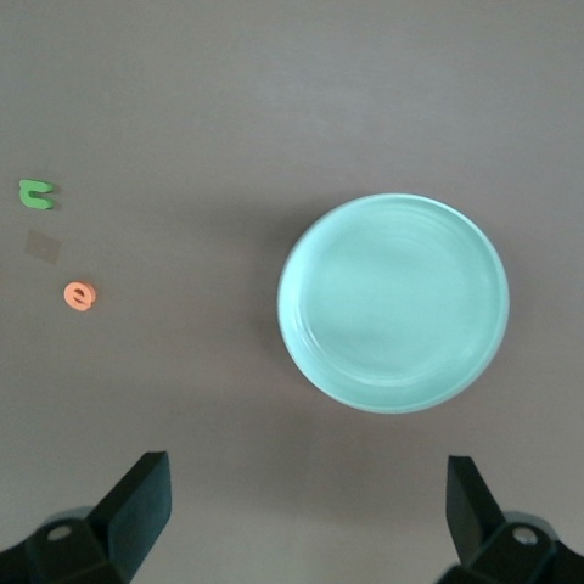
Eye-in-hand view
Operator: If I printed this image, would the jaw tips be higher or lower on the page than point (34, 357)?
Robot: Lower.
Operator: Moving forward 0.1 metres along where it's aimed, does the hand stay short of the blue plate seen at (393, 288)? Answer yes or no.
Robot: Yes.
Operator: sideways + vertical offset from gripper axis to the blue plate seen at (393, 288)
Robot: 2.3 inches to the right; 1.3 inches up.
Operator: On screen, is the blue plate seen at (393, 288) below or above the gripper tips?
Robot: Above.
